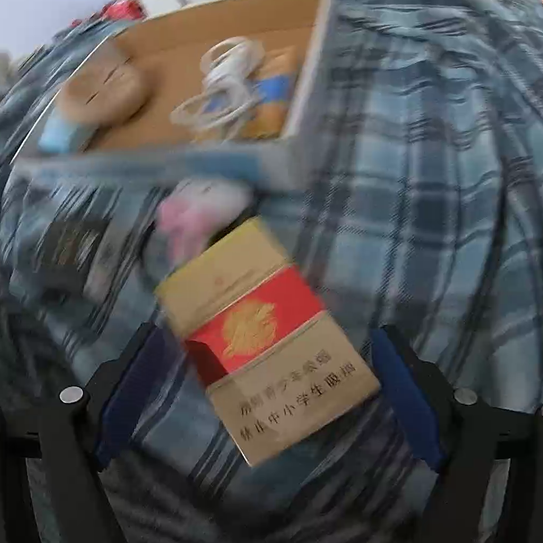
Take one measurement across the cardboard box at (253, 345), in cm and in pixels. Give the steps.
True span ≈ 5.2 cm
Opposite edges: (202, 381), (320, 300)
Span in the image = √((320 - 202)² + (381 - 300)²) = 143 px
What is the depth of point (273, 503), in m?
0.095
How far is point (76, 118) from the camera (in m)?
0.222
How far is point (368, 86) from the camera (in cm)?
19.2
